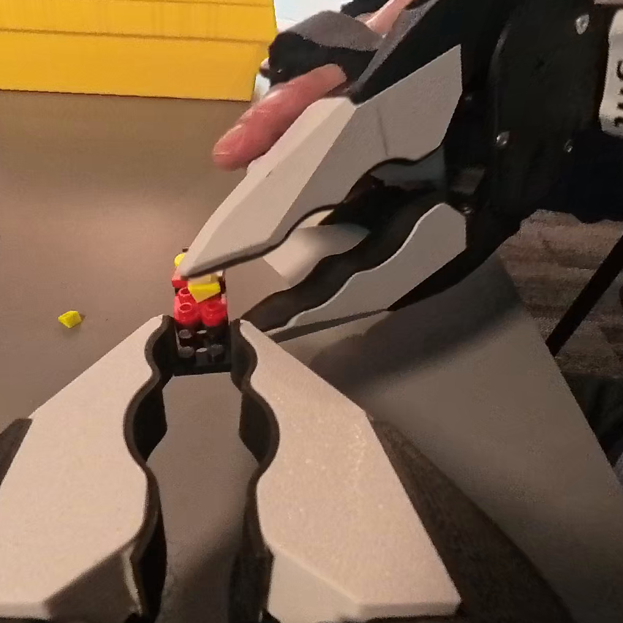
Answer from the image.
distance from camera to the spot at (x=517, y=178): 20.2cm
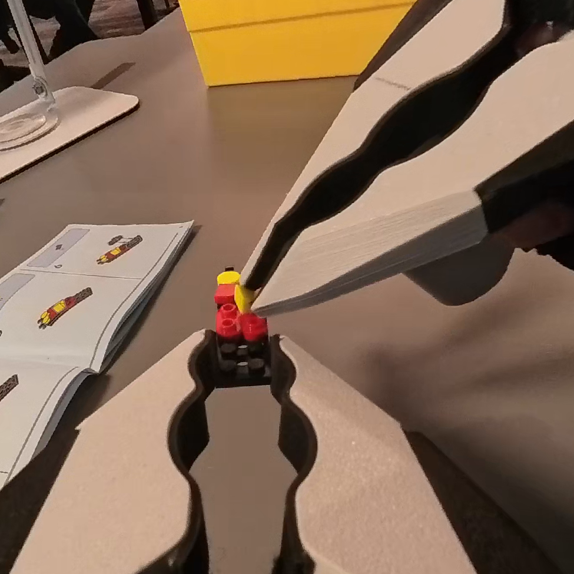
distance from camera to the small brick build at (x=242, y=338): 14.4cm
